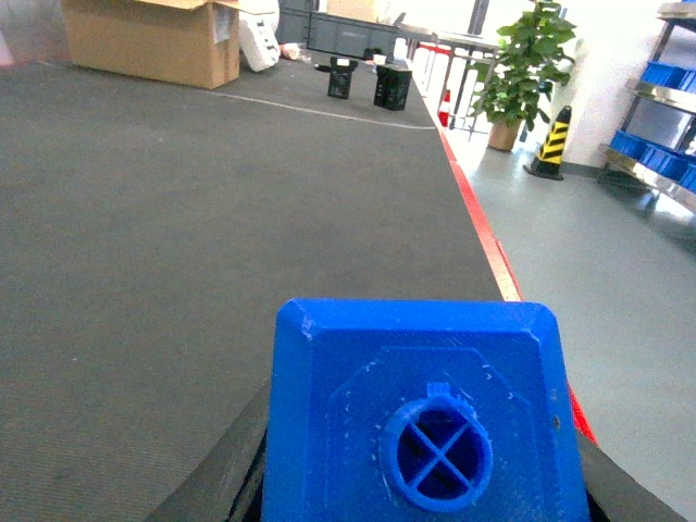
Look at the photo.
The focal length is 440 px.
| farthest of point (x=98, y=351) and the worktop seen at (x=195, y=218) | worktop seen at (x=195, y=218) |
